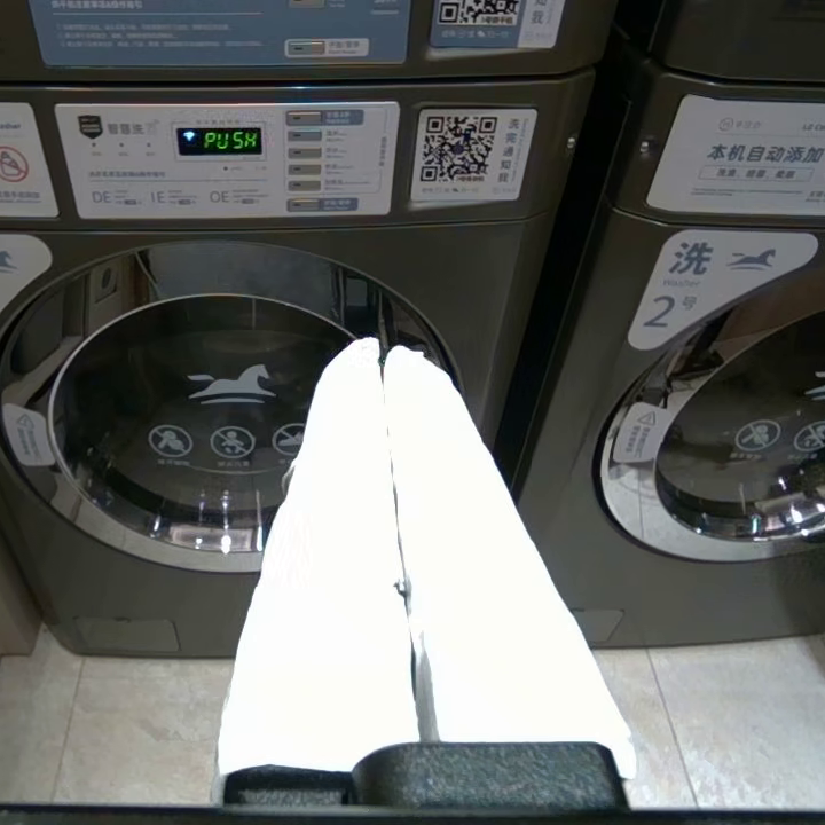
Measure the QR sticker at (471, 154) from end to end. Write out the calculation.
True size ≈ 9.9 cm
Opposite edges: (417, 154), (527, 154)
Size in pixels = 527 - 417 = 110 px
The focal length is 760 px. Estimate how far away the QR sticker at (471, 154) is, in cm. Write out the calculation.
Depth = focal length * true size / size in pixels = 760 * 9.9 / 110 = 68.4 cm
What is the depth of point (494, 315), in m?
0.809
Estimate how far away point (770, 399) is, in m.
0.907
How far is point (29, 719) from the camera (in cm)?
125.1
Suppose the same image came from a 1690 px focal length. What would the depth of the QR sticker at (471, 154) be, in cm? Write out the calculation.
Depth = focal length * true size / size in pixels = 1690 * 9.9 / 110 = 152.1 cm
